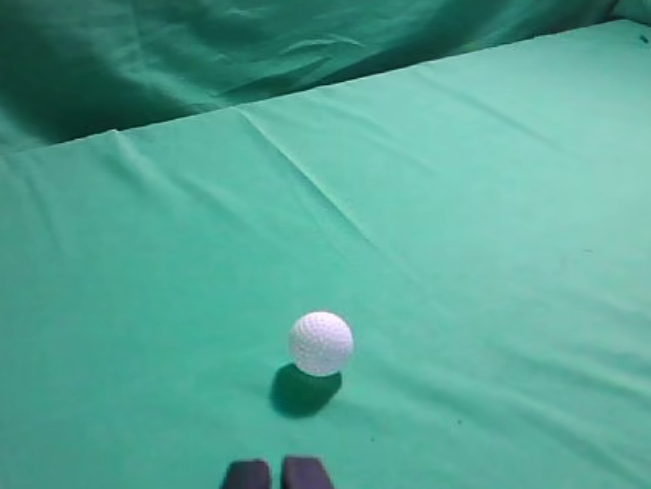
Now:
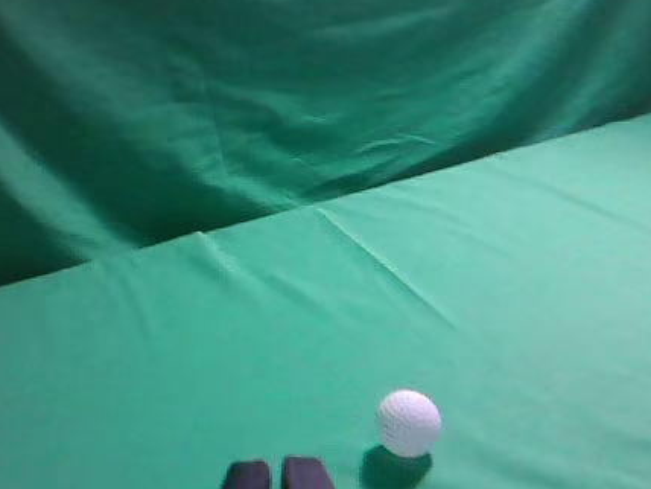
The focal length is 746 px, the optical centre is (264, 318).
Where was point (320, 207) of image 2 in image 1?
[243, 110]
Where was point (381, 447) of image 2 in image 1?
[292, 365]
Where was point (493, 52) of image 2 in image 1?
out of view
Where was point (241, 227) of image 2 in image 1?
[159, 127]
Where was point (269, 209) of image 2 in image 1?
[191, 109]
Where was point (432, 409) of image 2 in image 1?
[346, 330]
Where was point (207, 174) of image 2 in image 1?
[124, 66]
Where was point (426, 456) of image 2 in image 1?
[336, 375]
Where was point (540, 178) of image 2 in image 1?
[467, 91]
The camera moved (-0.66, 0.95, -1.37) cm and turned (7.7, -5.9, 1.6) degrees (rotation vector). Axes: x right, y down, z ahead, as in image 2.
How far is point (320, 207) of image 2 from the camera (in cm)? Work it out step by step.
Same point in image 1: (243, 110)
Lens distortion: small
With the camera's turn undone = (243, 110) rotated by (-7.7, 5.9, -1.6) degrees = (315, 214)
Disparity in y = 214 - 207 = 7 px, too small to triangulate
Estimated depth ~ 80.8 cm
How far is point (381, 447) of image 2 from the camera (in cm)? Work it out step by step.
Same point in image 1: (292, 365)
Lens distortion: small
With the camera's turn undone = (292, 365) rotated by (-7.7, 5.9, -1.6) degrees = (374, 466)
Disparity in y = 466 - 447 = 19 px
Pixels from centre = 466 - 318 = 148 px
Depth = (focal length * move down - pixels from centre * move ahead) / disparity = (746 * 0.95 - 148 * (-1.37)) / 19 = (708.7 - (-202.76)) / 19 = 911.46 / 19 = 48.0 cm
